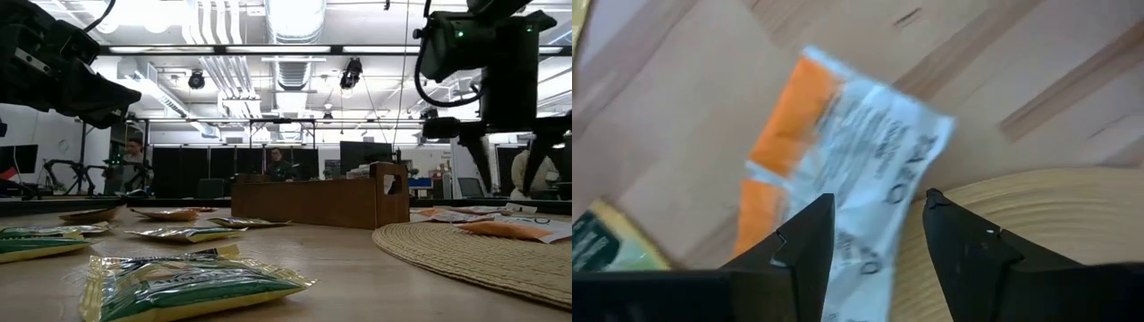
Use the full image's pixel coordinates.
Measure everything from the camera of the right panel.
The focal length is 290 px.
**Question:** How far forward until the jaws are level with the white-and-orange tea sachet seen at column 858, row 189 in inches?
**Answer:** roughly 1.0 in

**Question:** The white-and-orange tea sachet seen at column 858, row 189, left or right of the fingertips, and how much in inches?
**Answer:** 0.4 in left

